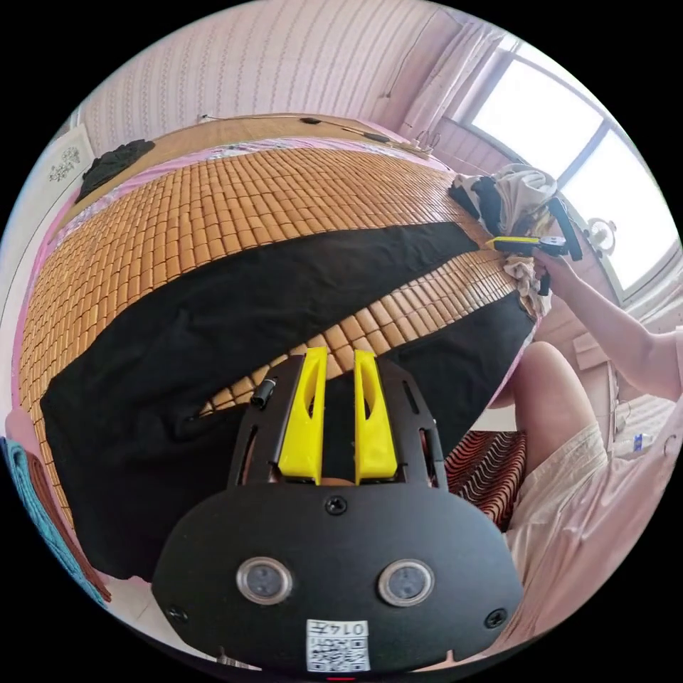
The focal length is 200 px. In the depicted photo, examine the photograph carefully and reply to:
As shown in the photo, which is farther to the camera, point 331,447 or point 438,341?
point 438,341

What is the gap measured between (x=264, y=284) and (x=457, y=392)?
0.303 meters

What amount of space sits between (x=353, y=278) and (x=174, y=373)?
25.8 centimetres

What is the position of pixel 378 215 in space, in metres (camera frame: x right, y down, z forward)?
(0.072, -0.288, 0.371)

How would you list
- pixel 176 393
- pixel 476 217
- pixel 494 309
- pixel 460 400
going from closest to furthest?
pixel 176 393
pixel 460 400
pixel 494 309
pixel 476 217

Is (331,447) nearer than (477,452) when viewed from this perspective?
Yes

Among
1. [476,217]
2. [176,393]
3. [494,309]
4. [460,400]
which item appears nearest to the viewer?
[176,393]

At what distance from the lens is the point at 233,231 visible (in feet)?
0.848

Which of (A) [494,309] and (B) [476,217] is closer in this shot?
(A) [494,309]

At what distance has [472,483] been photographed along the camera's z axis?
0.280m

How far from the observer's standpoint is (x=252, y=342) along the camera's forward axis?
20.5 cm

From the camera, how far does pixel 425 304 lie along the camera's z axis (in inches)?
11.88

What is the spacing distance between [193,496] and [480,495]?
1.374 feet

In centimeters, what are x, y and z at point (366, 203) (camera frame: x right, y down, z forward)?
(4.9, -33.1, 38.1)

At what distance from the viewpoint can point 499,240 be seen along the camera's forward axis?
1.653 feet

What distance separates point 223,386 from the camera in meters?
0.181

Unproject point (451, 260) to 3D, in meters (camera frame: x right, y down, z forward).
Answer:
(0.235, -0.197, 0.381)

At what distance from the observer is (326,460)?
0.614 feet

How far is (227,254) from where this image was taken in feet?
0.787

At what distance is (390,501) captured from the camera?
46 mm

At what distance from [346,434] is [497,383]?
292mm

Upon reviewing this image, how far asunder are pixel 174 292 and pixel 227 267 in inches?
3.14

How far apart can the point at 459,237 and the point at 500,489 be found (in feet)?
1.928
